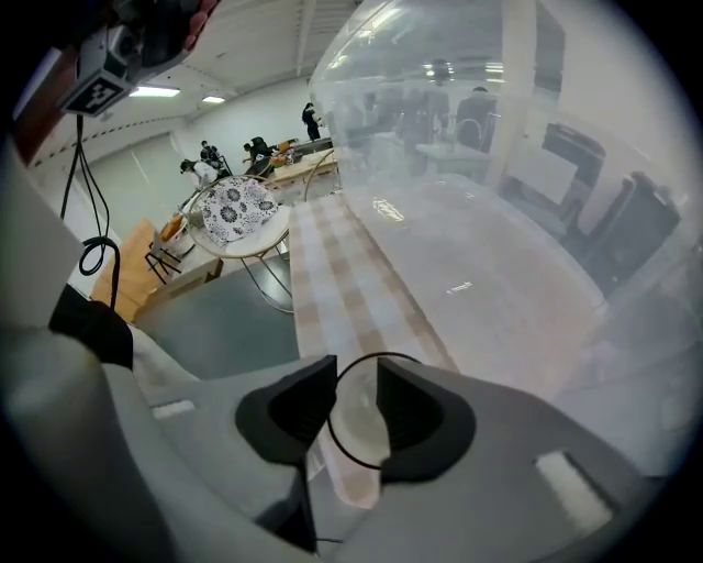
the spot at pixel (x=237, y=359) camera range = 34.2 in
camera range to the spot at pixel (x=216, y=326) = 39.7 in
distance camera to the spot at pixel (x=353, y=249) = 12.6 in
